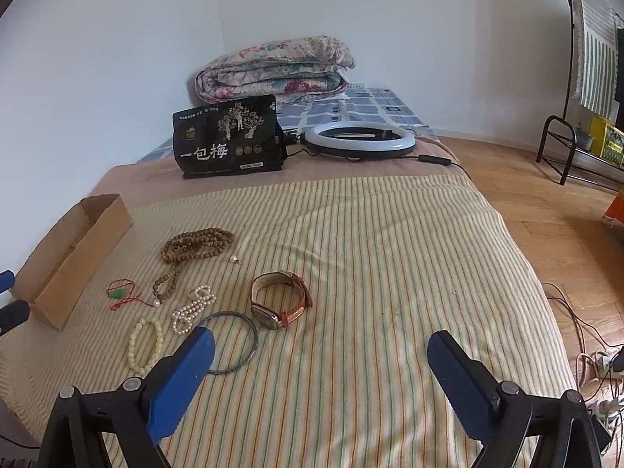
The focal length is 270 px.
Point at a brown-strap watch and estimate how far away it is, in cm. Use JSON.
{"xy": [267, 318], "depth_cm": 23.6}
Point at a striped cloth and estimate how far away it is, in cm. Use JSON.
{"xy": [337, 417], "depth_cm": 17.6}
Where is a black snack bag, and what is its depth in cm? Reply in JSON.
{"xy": [234, 136], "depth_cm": 46.6}
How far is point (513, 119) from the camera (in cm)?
134.2
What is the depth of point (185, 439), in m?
0.159
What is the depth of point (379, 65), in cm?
128.9
